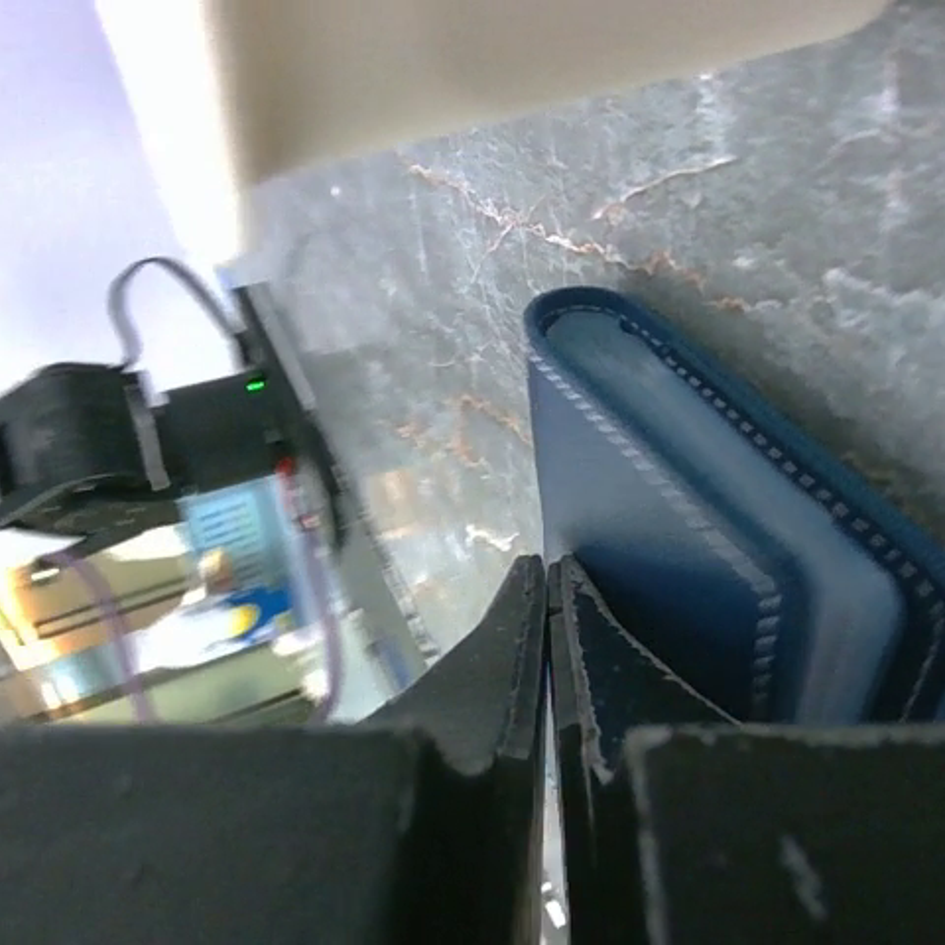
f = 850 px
In this image, the card holder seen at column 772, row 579 sits on the gripper's right.
From the viewpoint of this photo, the card holder is 9 cm away.
